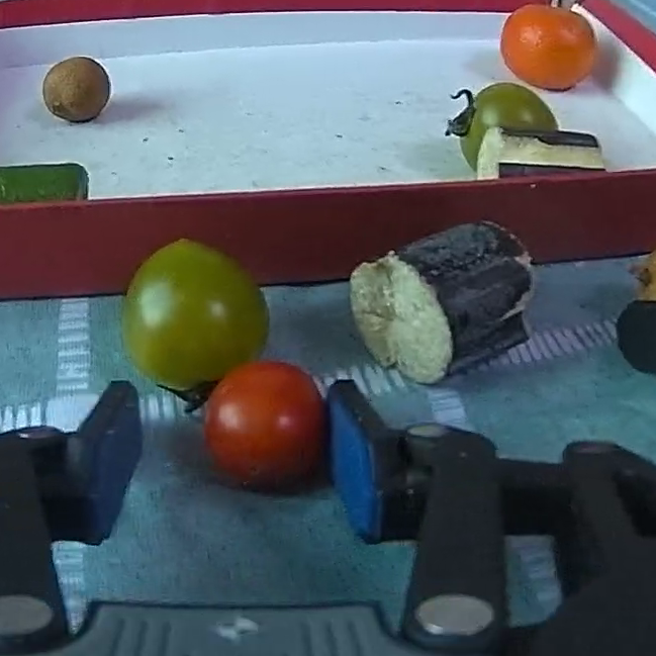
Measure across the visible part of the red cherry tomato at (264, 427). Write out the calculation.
True size ≈ 2.8 cm
Endpoints: (264, 360), (264, 491)
Size in pixels = 491 − 360 = 131 px
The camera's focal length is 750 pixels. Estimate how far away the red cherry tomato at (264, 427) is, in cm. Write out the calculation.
Depth = focal length × true size ÷ size in pixels = 750 × 2.8 ÷ 131 = 16.0 cm
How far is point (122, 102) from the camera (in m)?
0.313
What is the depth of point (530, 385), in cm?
17.4
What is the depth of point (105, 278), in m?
0.206
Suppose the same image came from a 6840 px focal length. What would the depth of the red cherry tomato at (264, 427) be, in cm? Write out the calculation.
Depth = focal length × true size ÷ size in pixels = 6840 × 2.8 ÷ 131 = 146.2 cm
